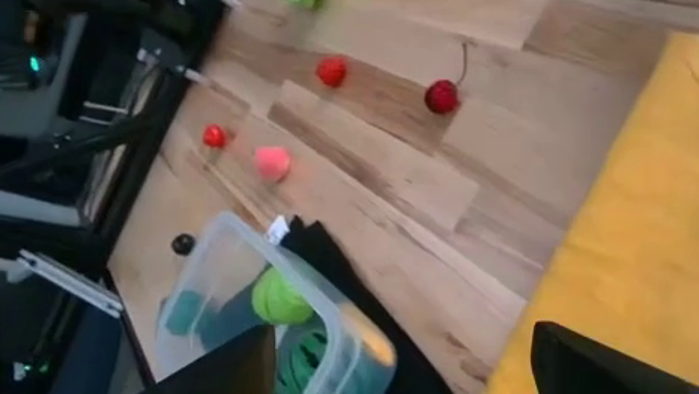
gripper advance needed to reach the cloth @ 690,280: 10.5cm.
lateral move to align with the cloth @ 690,280: 13.6cm to the right.
